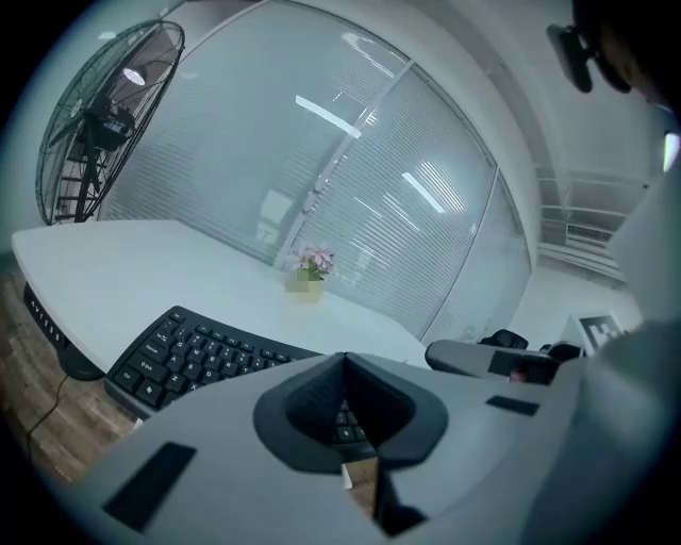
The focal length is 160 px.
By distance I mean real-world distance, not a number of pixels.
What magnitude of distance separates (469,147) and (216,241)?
1.620m

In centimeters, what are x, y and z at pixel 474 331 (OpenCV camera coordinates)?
(126.1, 53.7, 122.9)

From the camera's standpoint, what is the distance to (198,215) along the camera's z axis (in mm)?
487

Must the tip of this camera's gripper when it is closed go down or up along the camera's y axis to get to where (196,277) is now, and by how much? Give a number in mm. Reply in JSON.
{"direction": "up", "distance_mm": 49}

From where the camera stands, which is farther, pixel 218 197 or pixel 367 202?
pixel 367 202

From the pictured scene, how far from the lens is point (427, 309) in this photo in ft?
3.145

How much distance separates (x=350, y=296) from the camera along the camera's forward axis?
2.558 ft

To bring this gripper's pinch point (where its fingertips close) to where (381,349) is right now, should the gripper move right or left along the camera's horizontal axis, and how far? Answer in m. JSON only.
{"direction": "right", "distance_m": 0.100}

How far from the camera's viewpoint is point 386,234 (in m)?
0.750

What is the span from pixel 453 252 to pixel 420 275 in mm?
307

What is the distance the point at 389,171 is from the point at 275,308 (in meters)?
0.758

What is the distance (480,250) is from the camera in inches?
38.91

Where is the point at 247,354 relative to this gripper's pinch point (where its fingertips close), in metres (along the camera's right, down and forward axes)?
(-0.119, 0.041, 0.052)

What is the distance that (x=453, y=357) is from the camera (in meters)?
0.110

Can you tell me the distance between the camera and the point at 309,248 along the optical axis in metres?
0.440

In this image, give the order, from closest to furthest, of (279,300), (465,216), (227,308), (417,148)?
(227,308), (279,300), (417,148), (465,216)

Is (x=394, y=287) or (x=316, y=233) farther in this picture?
(x=394, y=287)

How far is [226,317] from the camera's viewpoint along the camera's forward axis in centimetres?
21.7

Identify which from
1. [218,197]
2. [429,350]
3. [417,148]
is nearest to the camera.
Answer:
[429,350]

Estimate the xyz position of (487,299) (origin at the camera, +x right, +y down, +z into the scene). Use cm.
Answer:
(135.0, 22.5, 117.3)

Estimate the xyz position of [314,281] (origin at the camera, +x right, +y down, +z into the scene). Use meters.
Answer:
(-0.083, 0.019, 0.484)

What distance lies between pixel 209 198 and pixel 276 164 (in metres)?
0.296

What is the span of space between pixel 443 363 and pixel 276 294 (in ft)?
1.296

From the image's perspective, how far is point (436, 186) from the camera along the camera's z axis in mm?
764

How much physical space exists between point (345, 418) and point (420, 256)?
863 millimetres

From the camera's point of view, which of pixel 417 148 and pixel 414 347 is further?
pixel 417 148

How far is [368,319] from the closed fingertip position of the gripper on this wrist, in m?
0.533
